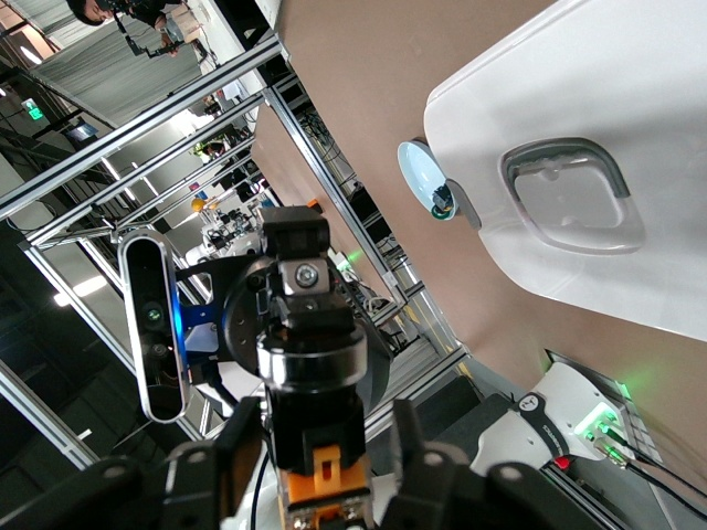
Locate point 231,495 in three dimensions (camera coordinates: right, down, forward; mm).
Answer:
(-37, 67, 124)

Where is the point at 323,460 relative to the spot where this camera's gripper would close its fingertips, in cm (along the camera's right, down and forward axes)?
(-0.4, 2.4, 2.0)

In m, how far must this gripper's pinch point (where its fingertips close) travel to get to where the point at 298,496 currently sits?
0.045

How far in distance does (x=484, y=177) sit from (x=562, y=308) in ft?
1.475

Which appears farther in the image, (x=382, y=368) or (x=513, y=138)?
(x=382, y=368)

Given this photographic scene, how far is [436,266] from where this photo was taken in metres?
1.232

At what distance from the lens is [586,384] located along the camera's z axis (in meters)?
0.789

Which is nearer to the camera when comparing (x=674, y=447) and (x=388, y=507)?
(x=388, y=507)

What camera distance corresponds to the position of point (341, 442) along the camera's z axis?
18.8 cm

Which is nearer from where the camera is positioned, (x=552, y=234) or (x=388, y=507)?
(x=388, y=507)

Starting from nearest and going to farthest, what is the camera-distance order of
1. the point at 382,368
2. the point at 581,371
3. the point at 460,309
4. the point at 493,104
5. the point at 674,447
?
the point at 493,104 → the point at 382,368 → the point at 674,447 → the point at 581,371 → the point at 460,309

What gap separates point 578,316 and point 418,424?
26.55 inches

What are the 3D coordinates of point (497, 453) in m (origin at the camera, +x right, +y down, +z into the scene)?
(0.262, 0.346, 0.787)

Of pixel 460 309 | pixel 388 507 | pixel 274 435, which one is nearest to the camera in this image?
pixel 388 507

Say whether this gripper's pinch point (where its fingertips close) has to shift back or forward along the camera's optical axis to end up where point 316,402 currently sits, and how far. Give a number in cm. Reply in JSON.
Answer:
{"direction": "forward", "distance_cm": 2.2}

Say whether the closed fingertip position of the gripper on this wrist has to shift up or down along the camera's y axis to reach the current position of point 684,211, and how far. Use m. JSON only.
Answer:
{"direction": "up", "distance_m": 0.091}

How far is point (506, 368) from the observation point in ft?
4.080

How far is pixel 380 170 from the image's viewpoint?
1.156 metres

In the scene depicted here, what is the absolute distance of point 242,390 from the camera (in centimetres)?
32.8

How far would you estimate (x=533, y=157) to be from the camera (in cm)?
31.8

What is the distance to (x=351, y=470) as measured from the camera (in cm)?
19.0

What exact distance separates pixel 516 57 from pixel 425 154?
0.528 meters

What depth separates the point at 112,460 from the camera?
0.367 feet

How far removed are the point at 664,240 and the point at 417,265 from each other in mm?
1153

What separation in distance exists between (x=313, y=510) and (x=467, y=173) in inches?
13.13

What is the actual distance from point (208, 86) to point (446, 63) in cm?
84.5

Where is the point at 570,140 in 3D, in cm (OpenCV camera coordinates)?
(13.9, -8.2, 27.6)
